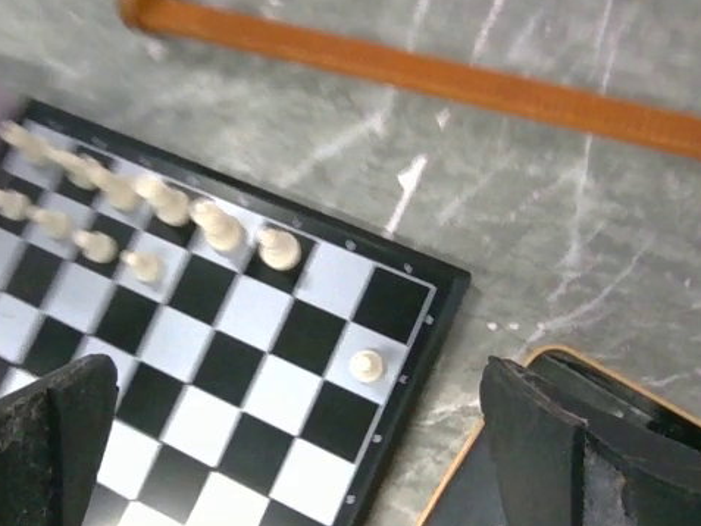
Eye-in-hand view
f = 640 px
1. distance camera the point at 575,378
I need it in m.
0.310
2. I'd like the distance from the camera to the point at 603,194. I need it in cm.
33.9
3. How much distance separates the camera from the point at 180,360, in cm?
32.6
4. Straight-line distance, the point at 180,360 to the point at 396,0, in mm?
239
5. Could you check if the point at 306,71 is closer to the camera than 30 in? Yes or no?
yes
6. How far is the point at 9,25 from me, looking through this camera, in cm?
40.9
